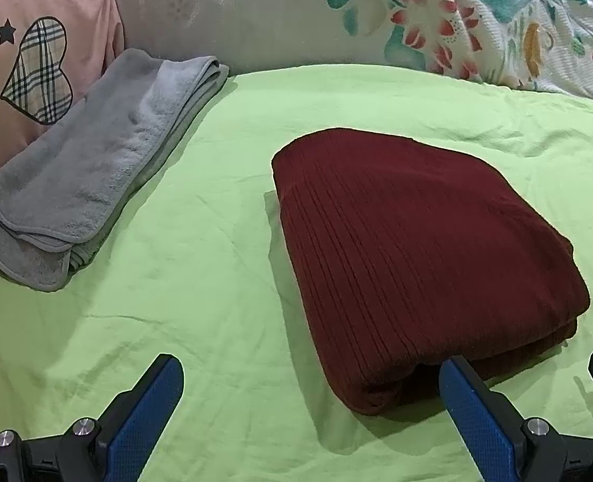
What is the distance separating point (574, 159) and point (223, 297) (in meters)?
0.56

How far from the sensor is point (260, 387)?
231 mm

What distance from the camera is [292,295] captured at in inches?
11.43

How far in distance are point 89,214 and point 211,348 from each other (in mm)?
242

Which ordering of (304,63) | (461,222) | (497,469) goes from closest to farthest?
(497,469) → (461,222) → (304,63)

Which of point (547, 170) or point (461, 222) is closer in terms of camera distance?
point (461, 222)

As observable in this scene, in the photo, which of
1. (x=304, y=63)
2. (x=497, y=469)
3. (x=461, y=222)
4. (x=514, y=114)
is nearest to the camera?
(x=497, y=469)

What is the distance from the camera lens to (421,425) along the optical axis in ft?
0.64

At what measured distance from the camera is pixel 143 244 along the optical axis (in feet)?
1.18

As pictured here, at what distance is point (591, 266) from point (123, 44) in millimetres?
932

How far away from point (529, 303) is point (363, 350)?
0.13 meters

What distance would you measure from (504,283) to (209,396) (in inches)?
9.50

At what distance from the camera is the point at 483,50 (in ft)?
1.67

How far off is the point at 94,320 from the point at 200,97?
42.3 cm

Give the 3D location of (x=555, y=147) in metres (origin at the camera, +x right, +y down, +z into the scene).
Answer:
(0.428, -0.167, 0.404)

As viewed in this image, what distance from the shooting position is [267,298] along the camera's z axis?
290mm

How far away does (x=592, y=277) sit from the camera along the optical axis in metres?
0.24

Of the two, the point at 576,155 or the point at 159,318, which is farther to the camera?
the point at 576,155

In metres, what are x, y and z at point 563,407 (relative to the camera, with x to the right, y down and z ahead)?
(0.221, 0.133, 0.176)

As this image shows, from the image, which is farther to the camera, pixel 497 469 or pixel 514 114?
pixel 514 114

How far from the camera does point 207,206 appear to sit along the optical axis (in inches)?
15.38

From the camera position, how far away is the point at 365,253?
22.6 centimetres

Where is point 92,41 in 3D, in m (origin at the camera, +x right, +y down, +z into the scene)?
(-0.445, -0.442, 0.509)
